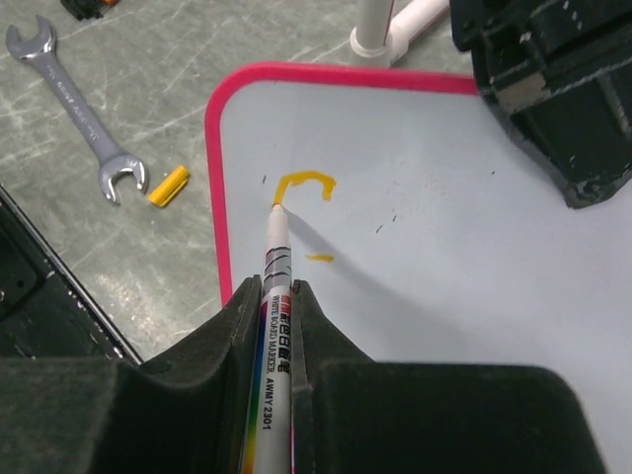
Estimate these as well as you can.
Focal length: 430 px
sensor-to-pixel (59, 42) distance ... 40.4 centimeters
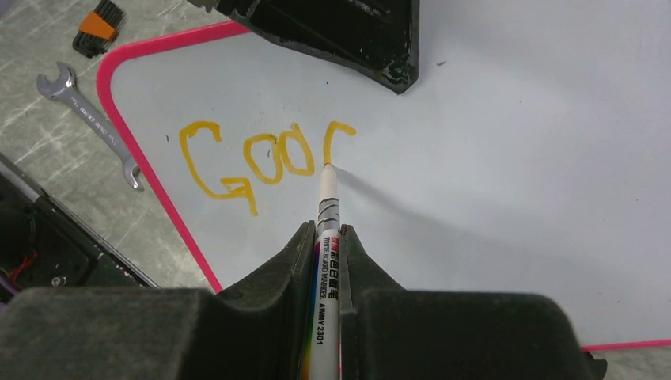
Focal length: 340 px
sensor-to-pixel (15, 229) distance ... 35.8 centimeters
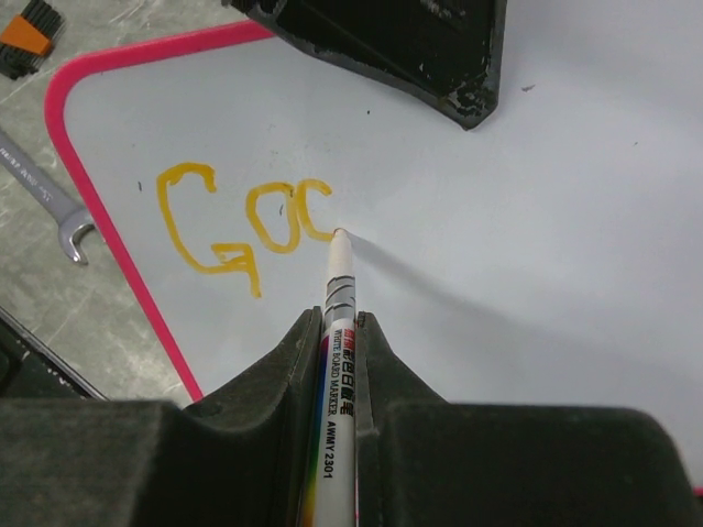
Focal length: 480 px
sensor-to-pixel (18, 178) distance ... 40.8 centimeters
